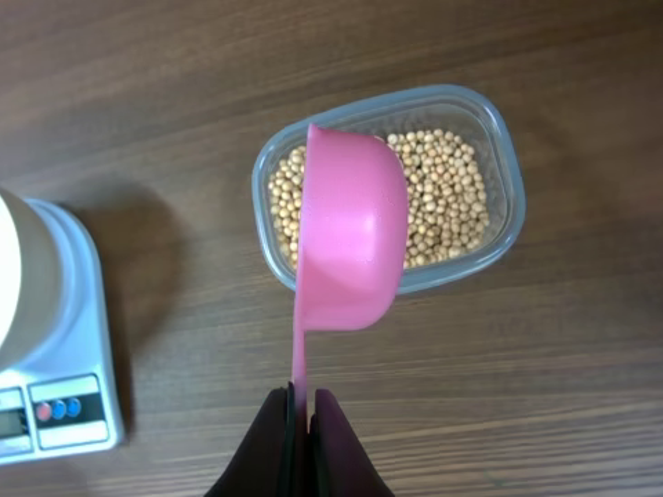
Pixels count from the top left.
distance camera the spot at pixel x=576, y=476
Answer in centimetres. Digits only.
30.5
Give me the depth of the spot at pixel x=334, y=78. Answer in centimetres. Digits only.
36.6
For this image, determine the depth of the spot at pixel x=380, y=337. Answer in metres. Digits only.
0.336
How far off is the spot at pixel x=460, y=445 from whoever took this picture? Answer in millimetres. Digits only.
318
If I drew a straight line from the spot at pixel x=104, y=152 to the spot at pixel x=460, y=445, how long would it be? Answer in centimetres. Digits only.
37.9
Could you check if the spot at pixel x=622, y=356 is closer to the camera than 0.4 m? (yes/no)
yes
